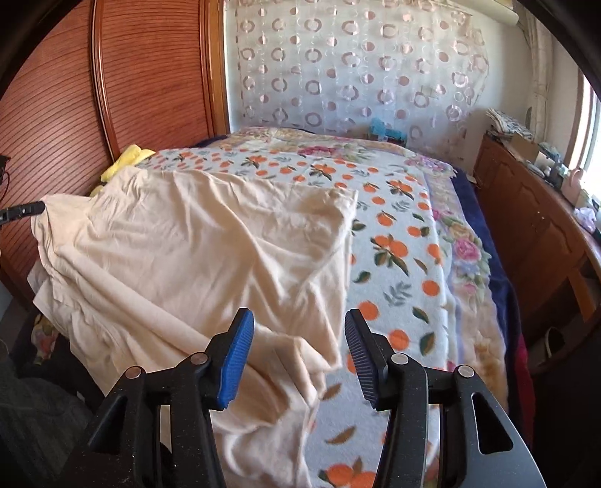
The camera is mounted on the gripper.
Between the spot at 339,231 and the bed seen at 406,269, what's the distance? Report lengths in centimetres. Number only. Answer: 8.9
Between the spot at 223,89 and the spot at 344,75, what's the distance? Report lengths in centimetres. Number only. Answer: 117.0
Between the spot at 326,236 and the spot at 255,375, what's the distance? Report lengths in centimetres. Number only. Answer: 16.7
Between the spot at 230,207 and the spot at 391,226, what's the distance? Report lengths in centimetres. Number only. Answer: 22.4
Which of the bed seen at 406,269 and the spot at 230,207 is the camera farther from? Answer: spot at 230,207
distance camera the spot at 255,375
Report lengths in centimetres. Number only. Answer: 14.6
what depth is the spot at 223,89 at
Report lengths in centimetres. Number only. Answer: 185.9
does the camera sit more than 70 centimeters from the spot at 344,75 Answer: Yes.
